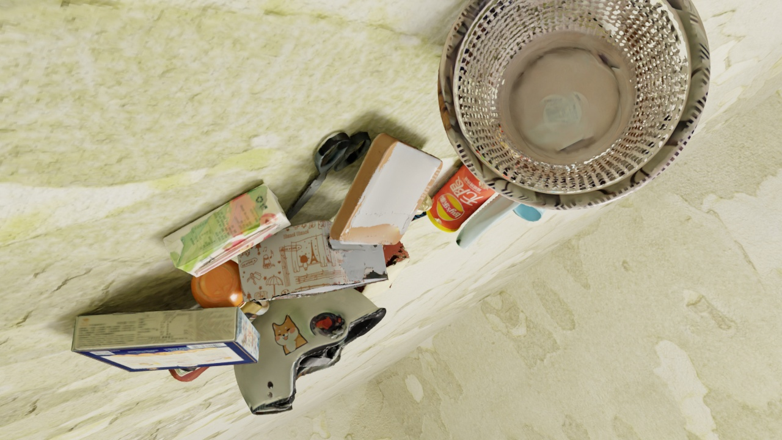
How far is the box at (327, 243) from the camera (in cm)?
69.7
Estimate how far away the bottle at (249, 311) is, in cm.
88.7
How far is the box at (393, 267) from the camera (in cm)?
102.7
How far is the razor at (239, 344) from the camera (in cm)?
82.7
